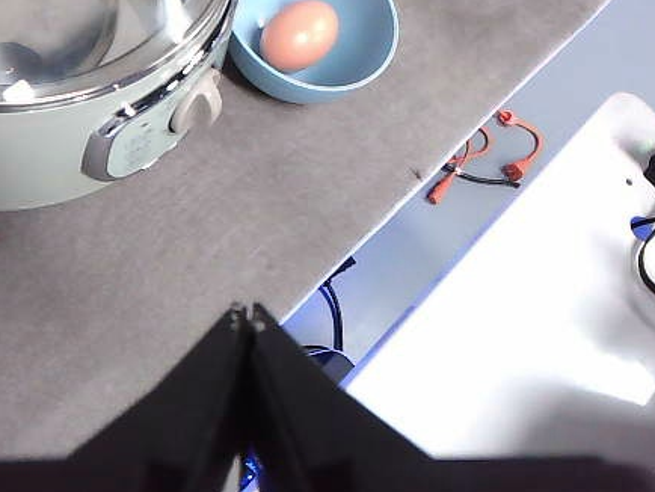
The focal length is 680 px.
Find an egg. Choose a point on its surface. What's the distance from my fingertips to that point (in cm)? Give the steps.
Where the fingertips would meet: pixel (246, 326), depth: about 13.3 cm
Egg: pixel (301, 35), depth: about 45.0 cm
Forward = object depth - fingertip depth = 45.0 - 13.3 = 31.7 cm
Right of the fingertips: about 3.6 cm
Down from the fingertips: about -12.7 cm
Straight-line distance = sqrt(forward^2 + right^2 + down^2) = sqrt(31.7^2 + 3.6^2 + (-12.7)^2) = 34.3 cm
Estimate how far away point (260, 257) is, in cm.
42.1
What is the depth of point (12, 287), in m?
0.378
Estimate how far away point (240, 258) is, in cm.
41.7
